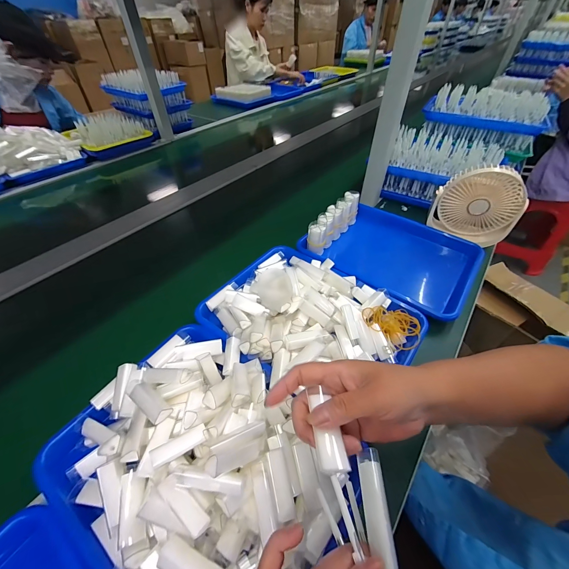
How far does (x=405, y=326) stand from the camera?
0.433 m

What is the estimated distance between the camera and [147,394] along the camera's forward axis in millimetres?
312

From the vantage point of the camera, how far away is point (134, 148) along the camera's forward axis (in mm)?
1041

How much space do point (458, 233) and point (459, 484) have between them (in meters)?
0.492

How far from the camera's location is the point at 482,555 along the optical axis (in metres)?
0.203

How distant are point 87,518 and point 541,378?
47.3 centimetres

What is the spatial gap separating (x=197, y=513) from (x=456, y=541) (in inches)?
8.95

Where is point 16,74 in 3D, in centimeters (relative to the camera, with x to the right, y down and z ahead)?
(-91.6, -71.7, 90.0)

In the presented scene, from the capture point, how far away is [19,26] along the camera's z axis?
97.5 centimetres

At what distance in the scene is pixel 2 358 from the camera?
695 mm

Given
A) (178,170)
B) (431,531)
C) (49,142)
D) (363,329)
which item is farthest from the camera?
(178,170)

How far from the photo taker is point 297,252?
1.815ft

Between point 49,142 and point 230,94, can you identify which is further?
point 230,94

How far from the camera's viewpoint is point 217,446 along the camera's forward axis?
0.265m

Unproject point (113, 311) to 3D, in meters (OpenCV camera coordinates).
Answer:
(-0.615, 0.097, 0.947)

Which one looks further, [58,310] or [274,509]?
[58,310]

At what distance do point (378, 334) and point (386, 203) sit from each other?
0.473 meters

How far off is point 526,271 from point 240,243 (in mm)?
1714

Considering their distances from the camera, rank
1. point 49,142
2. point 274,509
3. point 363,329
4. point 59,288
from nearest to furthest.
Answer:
1. point 274,509
2. point 363,329
3. point 59,288
4. point 49,142

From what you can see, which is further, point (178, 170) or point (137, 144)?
point (178, 170)

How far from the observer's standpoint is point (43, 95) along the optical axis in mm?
1142

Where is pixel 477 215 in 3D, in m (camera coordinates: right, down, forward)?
(0.402, -0.144, 0.546)

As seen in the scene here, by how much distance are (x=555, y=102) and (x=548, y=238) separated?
698 mm
